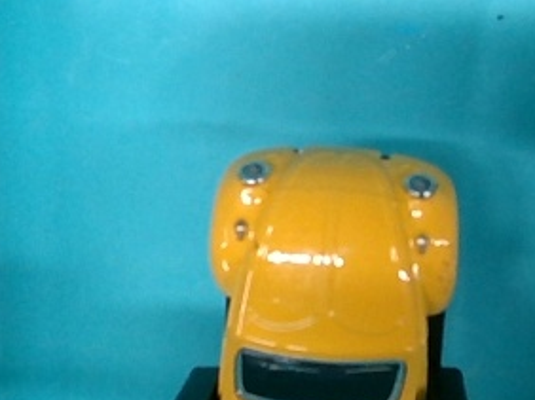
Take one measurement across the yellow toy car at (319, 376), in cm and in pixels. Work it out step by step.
Real size ~ 3.8 cm
Edges: (221, 376), (425, 376)
Apparent size = 425 - 221 = 204 px
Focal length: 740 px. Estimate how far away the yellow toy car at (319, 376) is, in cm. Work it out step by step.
Depth = focal length * real size / apparent size = 740 * 3.8 / 204 = 13.8 cm
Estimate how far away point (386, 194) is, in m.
0.149
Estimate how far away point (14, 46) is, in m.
0.193
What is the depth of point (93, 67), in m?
0.192
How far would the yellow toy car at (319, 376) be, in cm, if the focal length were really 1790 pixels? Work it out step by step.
Depth = focal length * real size / apparent size = 1790 * 3.8 / 204 = 33.3 cm
